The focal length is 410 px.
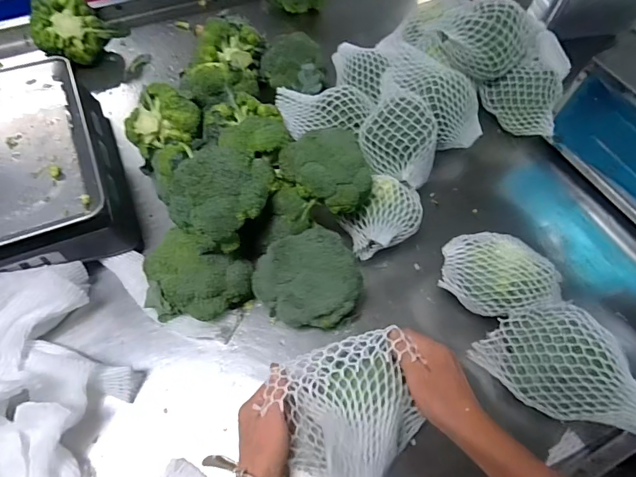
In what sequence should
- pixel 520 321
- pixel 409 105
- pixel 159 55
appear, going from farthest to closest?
1. pixel 159 55
2. pixel 409 105
3. pixel 520 321

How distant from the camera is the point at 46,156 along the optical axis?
0.568 metres

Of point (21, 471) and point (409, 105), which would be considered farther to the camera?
point (409, 105)

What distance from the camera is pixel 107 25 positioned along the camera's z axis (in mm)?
759

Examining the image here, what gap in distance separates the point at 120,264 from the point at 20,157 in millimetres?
200

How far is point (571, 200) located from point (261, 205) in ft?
1.856

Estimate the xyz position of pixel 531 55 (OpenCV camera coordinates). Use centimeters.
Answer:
(42.9, -36.9, 82.4)

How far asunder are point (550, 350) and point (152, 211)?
59.6 cm

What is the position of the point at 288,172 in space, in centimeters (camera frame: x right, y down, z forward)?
(-3.7, -8.2, 51.1)

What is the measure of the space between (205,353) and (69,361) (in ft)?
0.513

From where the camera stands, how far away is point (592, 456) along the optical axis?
1.559 ft

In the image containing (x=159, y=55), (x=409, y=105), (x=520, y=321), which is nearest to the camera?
(x=520, y=321)

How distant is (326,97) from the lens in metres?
0.641

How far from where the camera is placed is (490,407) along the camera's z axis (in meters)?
0.562

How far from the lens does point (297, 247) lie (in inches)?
19.50

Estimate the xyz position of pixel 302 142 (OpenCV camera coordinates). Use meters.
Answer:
(-0.019, -0.120, 0.510)

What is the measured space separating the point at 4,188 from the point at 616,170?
889 mm

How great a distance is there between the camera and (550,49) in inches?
31.23

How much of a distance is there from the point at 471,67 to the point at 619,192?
31.1 centimetres

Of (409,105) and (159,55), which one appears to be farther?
(159,55)

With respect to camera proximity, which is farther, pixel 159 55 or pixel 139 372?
pixel 159 55

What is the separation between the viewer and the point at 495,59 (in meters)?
0.663

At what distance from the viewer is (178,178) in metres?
0.460
